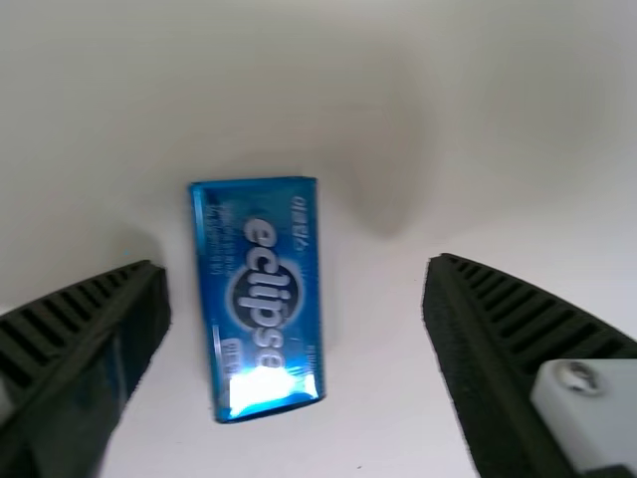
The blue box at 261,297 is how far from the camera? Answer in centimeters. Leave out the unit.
11.5
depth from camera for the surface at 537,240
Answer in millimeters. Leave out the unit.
159
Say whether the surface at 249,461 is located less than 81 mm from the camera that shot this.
No
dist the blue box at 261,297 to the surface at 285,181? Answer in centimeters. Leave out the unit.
3.5
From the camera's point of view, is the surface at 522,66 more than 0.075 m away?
Yes
